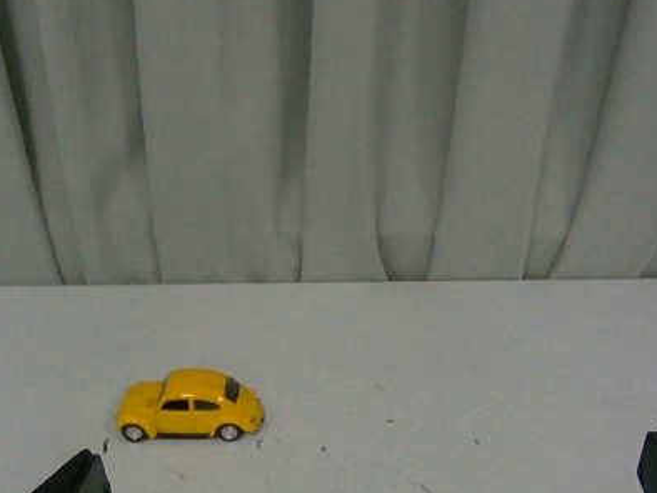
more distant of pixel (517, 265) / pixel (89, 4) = pixel (517, 265)
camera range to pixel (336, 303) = 0.68 metres
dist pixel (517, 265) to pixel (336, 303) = 0.18 metres
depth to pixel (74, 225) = 0.62 metres
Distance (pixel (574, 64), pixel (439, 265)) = 0.21 metres
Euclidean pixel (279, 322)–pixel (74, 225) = 0.21 metres
